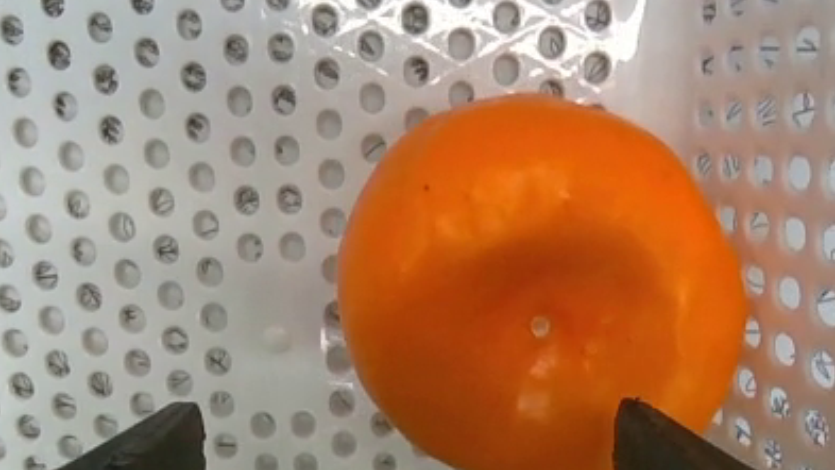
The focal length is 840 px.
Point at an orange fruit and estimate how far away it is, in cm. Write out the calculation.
Location: (538, 269)
Edge pixels: (372, 398), (697, 189)
Apparent size = √((697 − 372)² + (398 − 189)²) = 386 px
True size ≈ 7.5 cm
Distance from the camera = focal length × true size / apparent size = 840 × 7.5 / 386 = 16.3 cm
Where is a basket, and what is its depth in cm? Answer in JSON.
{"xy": [81, 56], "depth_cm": 19.8}
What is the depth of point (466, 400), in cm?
16.1
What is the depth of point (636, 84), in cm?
19.7
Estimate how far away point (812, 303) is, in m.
0.15
